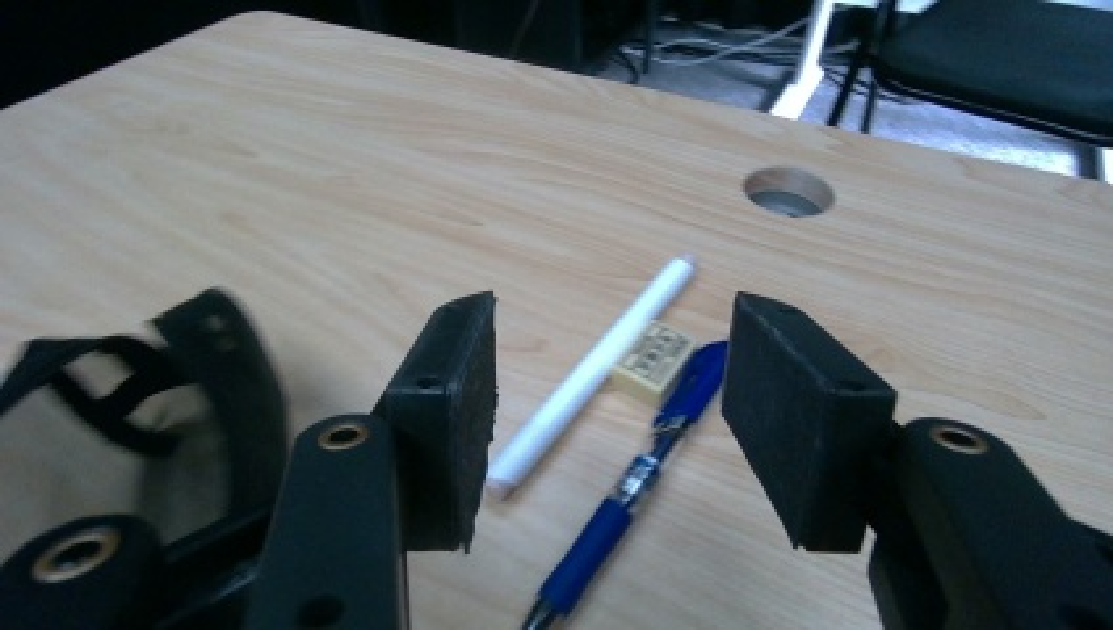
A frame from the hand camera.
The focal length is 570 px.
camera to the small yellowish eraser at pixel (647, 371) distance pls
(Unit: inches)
About 8.8 inches from the camera.
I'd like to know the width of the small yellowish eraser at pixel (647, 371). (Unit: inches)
roughly 0.8 inches
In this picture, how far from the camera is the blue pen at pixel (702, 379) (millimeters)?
Depth: 224 millimeters.
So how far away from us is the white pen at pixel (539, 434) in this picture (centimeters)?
Roughly 20.8 centimeters.
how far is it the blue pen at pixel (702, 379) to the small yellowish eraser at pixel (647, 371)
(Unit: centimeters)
Best guess: 2.2 centimeters.
